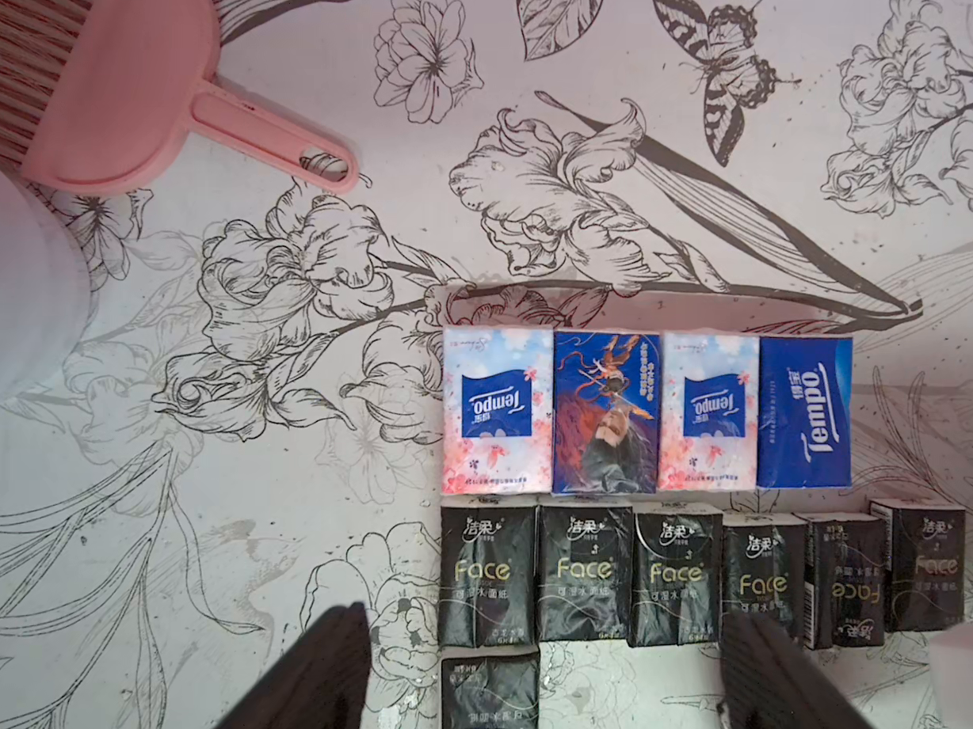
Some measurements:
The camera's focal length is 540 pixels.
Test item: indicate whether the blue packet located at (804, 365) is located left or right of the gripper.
Hmm, right.
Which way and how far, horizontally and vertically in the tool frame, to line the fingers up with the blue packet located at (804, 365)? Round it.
Aligning the claw with the blue packet located at (804, 365) in the gripper's own frame takes 0.13 meters right and 0.05 meters down.
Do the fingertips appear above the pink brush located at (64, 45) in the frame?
No.
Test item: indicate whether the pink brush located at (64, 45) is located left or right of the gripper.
Hmm, left.
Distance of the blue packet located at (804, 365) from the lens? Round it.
About 0.27 meters from the camera.
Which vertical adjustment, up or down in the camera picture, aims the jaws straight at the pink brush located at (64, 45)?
Shift up, then it points at the pink brush located at (64, 45).
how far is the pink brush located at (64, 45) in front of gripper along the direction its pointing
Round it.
Close to 0.21 meters.
